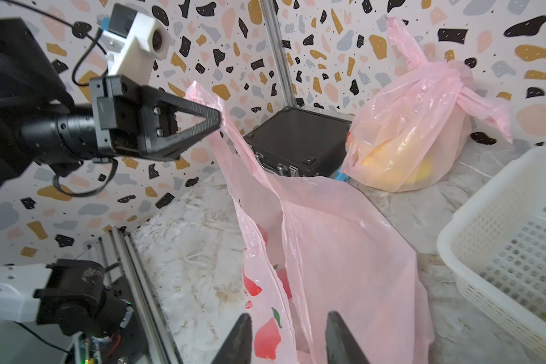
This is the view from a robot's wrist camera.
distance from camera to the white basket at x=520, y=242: 339mm
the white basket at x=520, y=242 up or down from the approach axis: down
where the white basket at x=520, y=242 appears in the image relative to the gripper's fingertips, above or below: above
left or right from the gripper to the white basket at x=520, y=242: right
